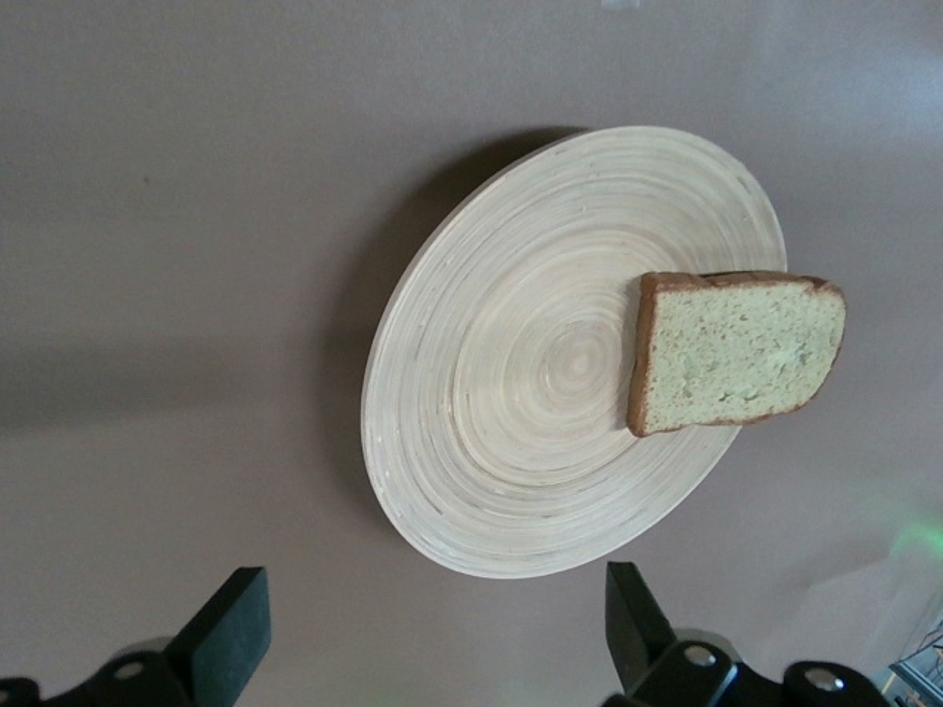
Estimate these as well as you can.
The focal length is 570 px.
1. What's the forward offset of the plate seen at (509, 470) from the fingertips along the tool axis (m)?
0.222 m
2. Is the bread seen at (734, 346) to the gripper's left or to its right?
right
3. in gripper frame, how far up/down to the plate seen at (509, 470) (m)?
0.032 m down
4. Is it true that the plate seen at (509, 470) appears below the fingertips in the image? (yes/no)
no
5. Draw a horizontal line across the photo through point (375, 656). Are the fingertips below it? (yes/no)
no
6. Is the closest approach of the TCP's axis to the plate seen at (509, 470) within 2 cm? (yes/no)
no
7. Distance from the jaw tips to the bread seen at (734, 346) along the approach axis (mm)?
221 mm
